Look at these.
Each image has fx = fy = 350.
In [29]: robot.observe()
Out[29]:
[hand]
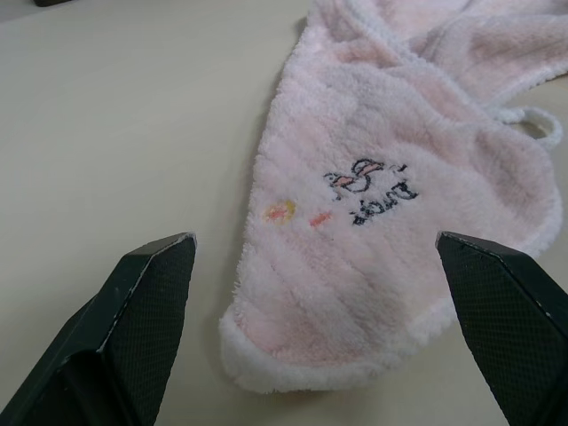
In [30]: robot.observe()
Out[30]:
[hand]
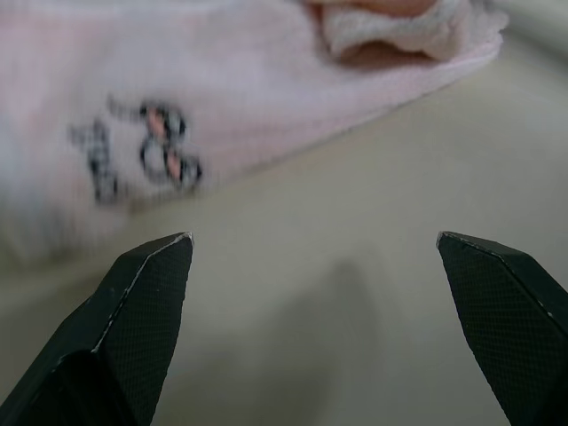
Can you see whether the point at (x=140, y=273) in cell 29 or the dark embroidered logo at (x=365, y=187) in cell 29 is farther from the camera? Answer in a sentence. The dark embroidered logo at (x=365, y=187) in cell 29 is more distant.
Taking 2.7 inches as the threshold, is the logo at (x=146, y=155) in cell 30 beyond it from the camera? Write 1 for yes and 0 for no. 1
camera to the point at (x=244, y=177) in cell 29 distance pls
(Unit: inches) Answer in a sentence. That's 7.0 inches.
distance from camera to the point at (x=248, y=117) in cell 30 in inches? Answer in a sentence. It's about 5.8 inches away.
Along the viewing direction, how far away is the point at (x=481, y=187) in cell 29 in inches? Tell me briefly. Approximately 6.2 inches.
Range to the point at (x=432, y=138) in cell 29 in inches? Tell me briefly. Maybe 6.9 inches.
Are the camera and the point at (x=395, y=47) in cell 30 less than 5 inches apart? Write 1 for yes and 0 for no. 0
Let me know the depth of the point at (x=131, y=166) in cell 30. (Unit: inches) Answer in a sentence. That's 4.6 inches.
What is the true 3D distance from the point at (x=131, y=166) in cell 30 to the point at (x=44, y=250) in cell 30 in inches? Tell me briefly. Approximately 1.4 inches.
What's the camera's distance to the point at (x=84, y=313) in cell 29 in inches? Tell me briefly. About 2.4 inches.
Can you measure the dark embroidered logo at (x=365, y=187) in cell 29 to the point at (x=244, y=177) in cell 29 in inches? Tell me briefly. About 2.4 inches apart.
